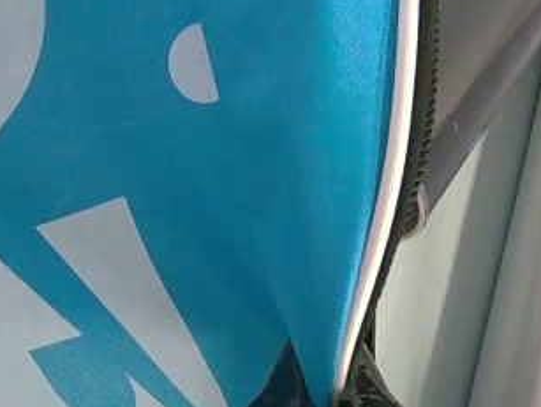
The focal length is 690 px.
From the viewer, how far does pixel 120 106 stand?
21.3 cm

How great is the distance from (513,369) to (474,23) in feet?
0.546

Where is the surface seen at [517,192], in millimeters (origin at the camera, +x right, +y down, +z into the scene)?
(143, -6, 389)

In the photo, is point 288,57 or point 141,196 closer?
point 288,57

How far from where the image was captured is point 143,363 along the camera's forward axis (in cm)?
23.5

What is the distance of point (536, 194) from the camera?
0.370m

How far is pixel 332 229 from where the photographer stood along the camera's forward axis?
0.105 meters

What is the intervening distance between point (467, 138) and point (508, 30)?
0.057 m

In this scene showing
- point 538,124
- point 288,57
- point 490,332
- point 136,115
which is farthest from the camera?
point 538,124

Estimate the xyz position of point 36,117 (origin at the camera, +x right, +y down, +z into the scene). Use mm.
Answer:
(-71, -26, 223)

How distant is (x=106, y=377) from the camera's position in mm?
235

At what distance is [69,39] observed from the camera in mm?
215

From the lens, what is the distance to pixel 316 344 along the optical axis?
10.6 centimetres

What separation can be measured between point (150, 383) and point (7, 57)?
113 mm

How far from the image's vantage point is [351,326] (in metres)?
0.102

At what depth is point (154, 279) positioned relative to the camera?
0.227 metres

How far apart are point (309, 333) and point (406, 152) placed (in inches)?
1.25

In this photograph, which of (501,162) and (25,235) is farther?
(501,162)

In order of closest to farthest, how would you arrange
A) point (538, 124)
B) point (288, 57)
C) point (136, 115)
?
point (288, 57)
point (136, 115)
point (538, 124)

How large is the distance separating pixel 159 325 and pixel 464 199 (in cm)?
19.8

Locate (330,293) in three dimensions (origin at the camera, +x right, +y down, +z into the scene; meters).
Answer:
(0.009, 0.014, 0.104)

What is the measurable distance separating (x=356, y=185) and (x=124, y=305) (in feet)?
0.481

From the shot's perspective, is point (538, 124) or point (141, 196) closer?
point (141, 196)
